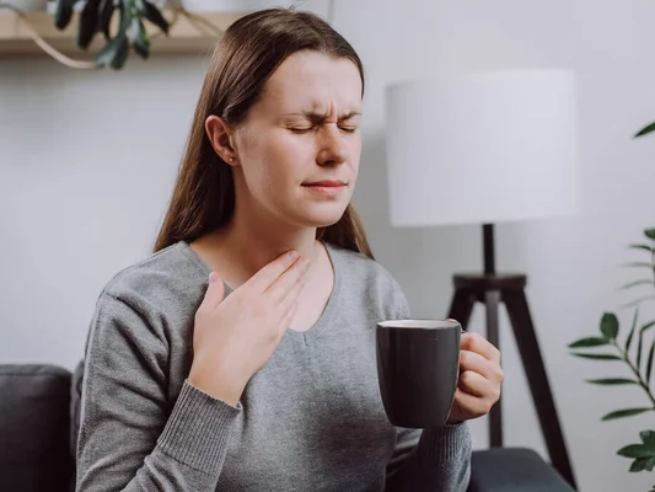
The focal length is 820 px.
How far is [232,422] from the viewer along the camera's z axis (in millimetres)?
868

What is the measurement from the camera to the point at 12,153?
1.87 m

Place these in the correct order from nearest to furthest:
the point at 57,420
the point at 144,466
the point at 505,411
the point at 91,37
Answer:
the point at 144,466
the point at 57,420
the point at 91,37
the point at 505,411

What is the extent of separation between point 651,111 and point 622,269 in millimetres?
371

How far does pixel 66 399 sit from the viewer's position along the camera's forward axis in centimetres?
143

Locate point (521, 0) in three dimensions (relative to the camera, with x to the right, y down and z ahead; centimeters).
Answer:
(45, -56, 189)

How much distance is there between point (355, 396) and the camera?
104 cm

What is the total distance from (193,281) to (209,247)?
65mm

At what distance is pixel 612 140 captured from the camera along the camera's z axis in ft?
6.22

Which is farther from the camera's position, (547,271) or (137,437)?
(547,271)

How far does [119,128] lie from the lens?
74.0 inches

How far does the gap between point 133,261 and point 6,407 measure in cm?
60

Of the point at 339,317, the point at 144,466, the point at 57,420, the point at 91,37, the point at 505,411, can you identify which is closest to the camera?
the point at 144,466

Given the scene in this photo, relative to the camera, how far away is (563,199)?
154cm

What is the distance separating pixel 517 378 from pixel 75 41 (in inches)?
49.6

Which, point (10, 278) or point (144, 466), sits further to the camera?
point (10, 278)

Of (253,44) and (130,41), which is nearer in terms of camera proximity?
(253,44)

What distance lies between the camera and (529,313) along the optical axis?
1.66 meters

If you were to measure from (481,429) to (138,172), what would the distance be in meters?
1.02

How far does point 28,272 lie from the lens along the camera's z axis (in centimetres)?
191

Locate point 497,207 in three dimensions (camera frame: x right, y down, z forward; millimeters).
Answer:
(307, -70, 1489)

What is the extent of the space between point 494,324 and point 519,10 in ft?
2.47

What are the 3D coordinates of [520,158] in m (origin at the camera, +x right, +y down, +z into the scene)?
(0.35, -0.16, 1.49)
